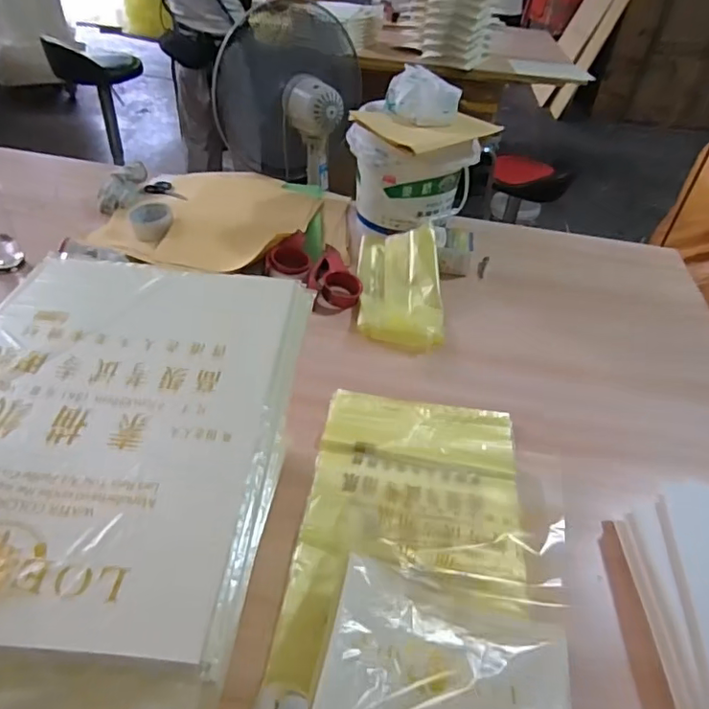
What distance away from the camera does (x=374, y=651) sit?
0.525 m

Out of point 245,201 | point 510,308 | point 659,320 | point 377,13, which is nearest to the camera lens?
point 659,320

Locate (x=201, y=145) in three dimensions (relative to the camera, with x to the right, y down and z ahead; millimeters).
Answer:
(-705, -965, 2498)

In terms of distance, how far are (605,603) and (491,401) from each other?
1.553ft

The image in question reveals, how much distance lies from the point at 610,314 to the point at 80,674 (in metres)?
1.006

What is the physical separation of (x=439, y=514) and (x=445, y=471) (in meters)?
0.086

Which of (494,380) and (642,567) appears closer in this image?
(642,567)

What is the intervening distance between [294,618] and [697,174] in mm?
1749

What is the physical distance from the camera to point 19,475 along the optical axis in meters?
0.376

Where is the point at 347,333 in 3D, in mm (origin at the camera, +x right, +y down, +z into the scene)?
(-14, -39, 1032)

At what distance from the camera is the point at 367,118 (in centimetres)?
107.1

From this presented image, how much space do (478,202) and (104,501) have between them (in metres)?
1.460

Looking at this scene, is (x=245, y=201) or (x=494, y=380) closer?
(x=494, y=380)

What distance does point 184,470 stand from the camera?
1.279 ft

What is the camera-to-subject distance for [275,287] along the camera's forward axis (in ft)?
1.833

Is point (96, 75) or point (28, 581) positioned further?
point (96, 75)

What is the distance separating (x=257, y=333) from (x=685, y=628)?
1.774 feet

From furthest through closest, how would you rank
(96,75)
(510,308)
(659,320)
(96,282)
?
(96,75) > (510,308) > (659,320) > (96,282)

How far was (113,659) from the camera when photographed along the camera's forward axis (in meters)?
0.298

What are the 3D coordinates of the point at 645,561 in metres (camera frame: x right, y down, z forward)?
(0.347, 0.247, 0.646)

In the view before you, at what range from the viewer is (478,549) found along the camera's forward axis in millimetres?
647

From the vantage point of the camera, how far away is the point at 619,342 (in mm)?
1009

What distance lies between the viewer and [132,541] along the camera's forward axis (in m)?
0.345
